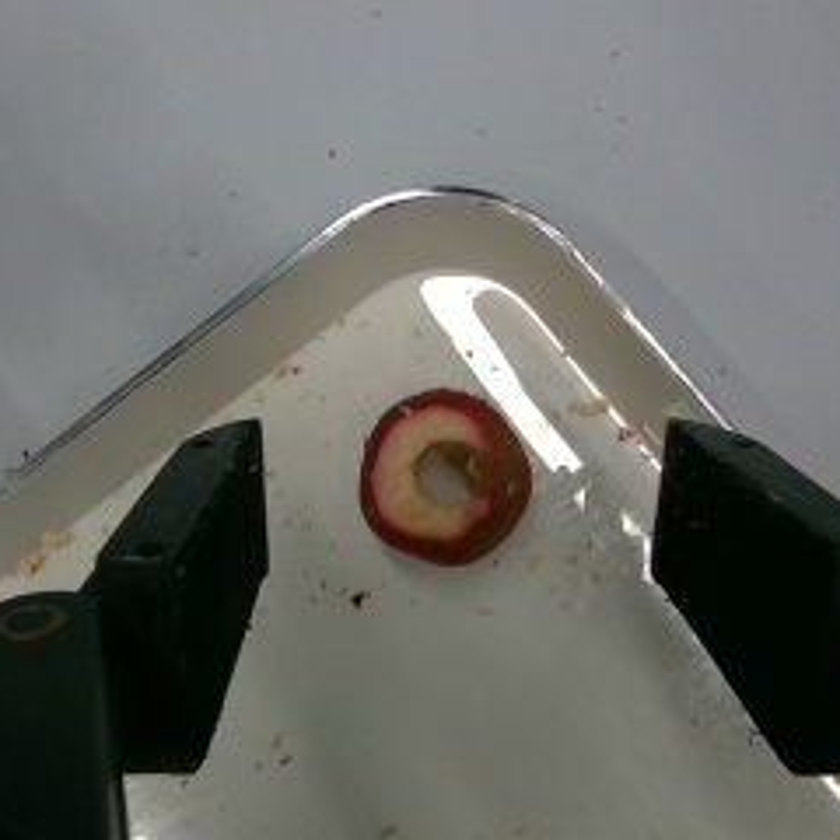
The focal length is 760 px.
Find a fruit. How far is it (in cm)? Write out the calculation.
Location: (442, 470)
Opposite edges: (369, 438), (519, 513)
Size in the image = sqrt((519 - 369)^2 + (513 - 438)^2) = 168 px
Real size ≈ 2.7 cm
Distance from the camera = focal length * real size / size in the image = 760 * 2.7 / 168 = 12.2 cm
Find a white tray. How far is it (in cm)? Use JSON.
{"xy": [491, 698], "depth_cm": 13.4}
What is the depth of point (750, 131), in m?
0.146
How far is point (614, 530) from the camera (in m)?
0.136
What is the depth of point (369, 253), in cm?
14.1
